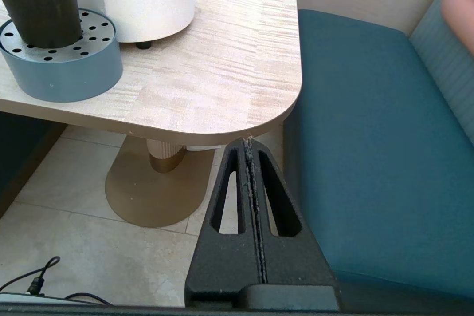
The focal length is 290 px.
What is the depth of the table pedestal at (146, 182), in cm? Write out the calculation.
True size ≈ 39.7 cm
Edges: (107, 176), (205, 192)
Apparent size = √((205 − 107)² + (192 − 176)²) = 99 px
Depth = focal length × true size ÷ apparent size = 290 × 39.7 ÷ 99 = 116.3 cm
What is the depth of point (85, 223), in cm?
100.4
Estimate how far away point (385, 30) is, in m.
1.153
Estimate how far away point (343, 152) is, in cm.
71.0
